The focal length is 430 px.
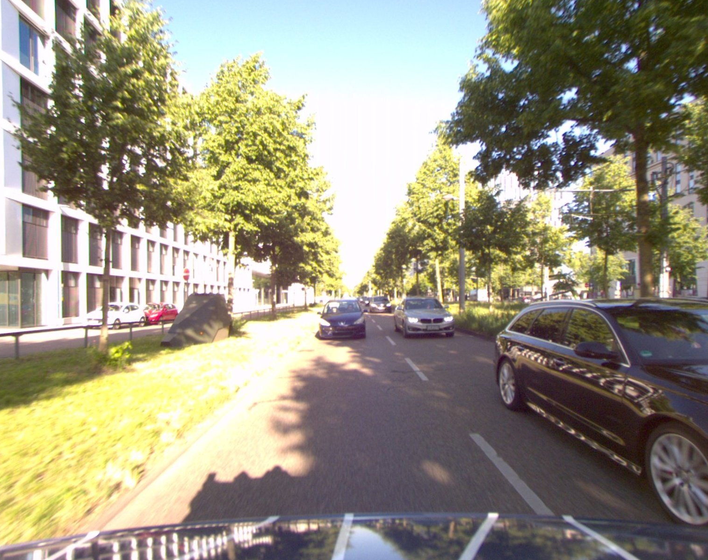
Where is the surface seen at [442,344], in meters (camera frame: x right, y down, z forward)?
(2.90, 2.13, 13.85)

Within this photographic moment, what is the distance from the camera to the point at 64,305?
25.9 meters

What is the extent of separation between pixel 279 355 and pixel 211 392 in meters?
4.64

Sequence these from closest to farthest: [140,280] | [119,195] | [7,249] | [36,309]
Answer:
1. [119,195]
2. [7,249]
3. [36,309]
4. [140,280]

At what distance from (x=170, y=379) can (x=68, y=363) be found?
3.47 m

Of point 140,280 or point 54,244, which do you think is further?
point 140,280

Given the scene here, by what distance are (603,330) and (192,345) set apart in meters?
11.4

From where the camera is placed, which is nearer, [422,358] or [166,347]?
[422,358]

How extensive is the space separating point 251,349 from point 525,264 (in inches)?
1316

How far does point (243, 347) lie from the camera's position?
13.4 metres

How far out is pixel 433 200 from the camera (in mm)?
25900

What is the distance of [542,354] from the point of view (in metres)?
4.63

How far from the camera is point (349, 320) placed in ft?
50.5

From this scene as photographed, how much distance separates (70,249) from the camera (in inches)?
1051

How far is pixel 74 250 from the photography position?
1065 inches

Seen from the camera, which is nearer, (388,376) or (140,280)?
(388,376)

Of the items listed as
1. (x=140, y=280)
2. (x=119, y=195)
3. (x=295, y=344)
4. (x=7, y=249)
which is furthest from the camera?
(x=140, y=280)

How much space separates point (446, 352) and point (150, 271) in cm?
3244

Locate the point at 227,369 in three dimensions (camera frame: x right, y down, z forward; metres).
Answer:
(-2.78, 1.97, 9.23)

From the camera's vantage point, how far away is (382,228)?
130ft

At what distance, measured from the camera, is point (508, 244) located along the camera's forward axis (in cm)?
1691

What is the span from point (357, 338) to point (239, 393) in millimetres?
9437

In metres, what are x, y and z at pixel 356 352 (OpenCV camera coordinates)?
(0.08, 2.15, 12.44)
